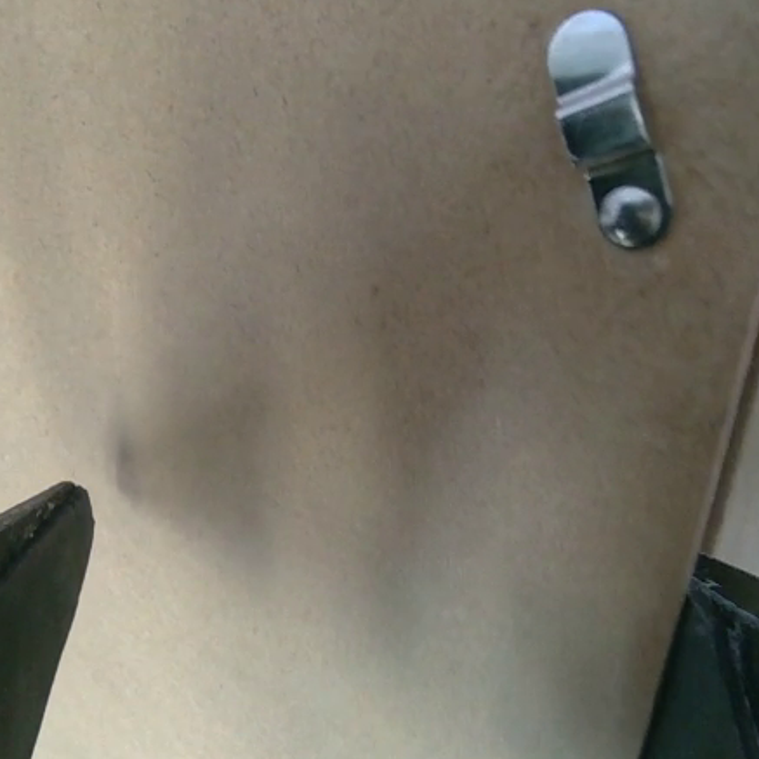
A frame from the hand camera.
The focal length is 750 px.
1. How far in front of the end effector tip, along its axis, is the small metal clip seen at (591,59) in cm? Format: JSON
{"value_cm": 1.1}
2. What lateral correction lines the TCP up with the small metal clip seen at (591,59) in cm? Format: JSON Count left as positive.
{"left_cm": -3.6}
